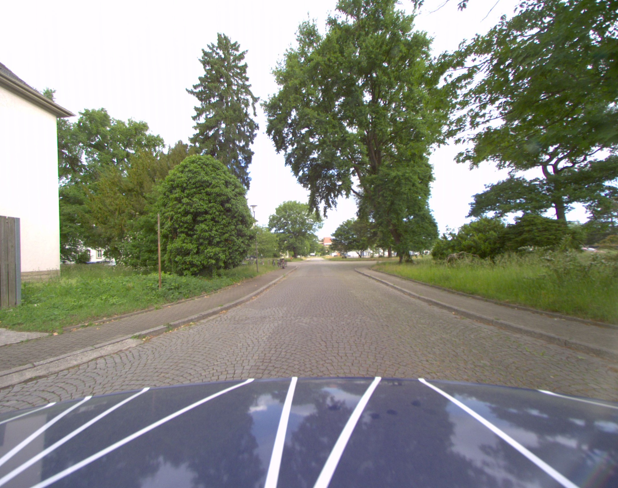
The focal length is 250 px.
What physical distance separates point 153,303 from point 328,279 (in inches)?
416

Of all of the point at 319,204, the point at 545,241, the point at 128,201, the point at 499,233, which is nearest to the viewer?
the point at 545,241

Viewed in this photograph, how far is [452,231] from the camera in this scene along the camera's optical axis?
18.3 m

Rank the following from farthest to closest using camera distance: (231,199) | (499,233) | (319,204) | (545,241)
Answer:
(319,204) > (499,233) > (545,241) > (231,199)

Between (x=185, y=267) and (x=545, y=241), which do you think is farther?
(x=545, y=241)

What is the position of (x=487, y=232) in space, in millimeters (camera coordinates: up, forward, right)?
(752, 17507, 11997)

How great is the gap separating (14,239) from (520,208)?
25.9 m

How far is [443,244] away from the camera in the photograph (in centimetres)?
1986

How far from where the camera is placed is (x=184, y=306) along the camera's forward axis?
26.3ft

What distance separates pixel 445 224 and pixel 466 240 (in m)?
1.74

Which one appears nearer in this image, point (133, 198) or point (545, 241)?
point (545, 241)

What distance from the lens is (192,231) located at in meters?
12.1

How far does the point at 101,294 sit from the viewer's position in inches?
274

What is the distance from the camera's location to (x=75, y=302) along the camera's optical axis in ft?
20.7

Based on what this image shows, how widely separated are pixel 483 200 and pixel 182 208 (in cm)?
2442

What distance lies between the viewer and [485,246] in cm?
1681

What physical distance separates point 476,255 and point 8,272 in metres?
21.9

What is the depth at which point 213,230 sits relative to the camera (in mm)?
12289

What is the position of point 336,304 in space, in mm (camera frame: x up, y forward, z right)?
(-1974, 8004, 863)

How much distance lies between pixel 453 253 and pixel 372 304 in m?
12.5

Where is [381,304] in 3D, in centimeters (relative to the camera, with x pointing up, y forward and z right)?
(-203, 825, 236)

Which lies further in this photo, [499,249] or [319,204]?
[319,204]

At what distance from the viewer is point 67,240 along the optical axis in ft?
79.1
